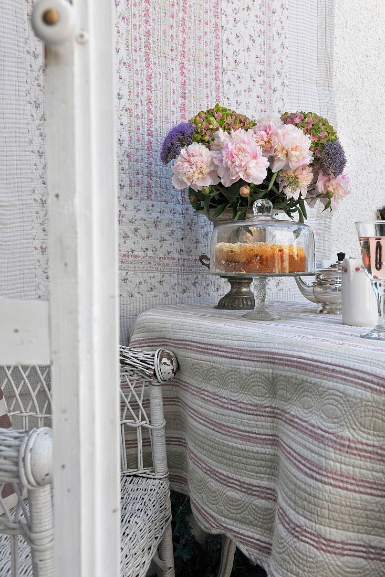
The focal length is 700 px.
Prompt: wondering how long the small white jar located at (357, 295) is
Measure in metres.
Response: roughly 0.164 metres

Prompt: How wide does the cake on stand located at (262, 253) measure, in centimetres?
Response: roughly 26.1 centimetres

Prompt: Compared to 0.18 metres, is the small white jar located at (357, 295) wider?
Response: no

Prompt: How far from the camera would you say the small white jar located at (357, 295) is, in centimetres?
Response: roughly 167.8 centimetres

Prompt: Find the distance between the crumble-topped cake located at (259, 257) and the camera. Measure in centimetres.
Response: roughly 174.0 centimetres

